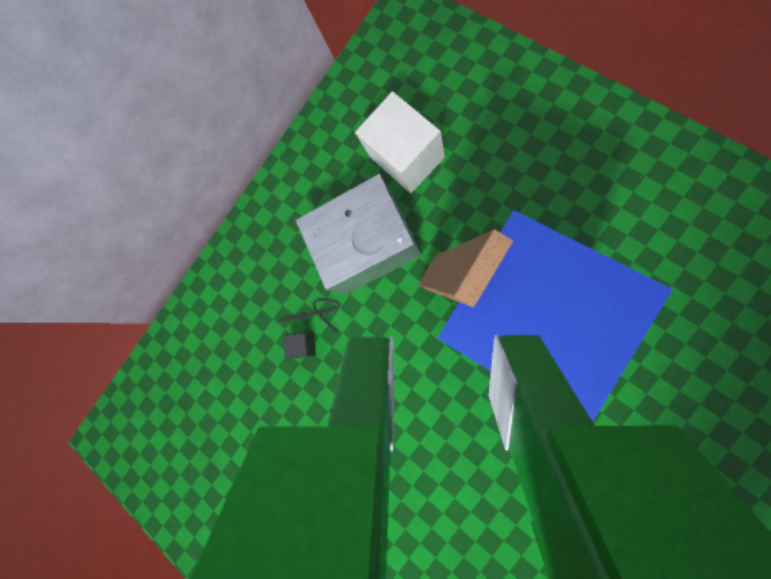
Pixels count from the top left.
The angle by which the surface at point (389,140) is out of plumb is 90°.
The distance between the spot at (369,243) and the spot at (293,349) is 0.160 m.
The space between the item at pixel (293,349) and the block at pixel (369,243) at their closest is 0.062 m.
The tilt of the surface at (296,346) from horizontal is 0°.
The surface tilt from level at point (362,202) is 0°.
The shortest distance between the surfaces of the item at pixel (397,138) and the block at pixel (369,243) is 0.016 m.
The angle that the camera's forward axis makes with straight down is 14°.
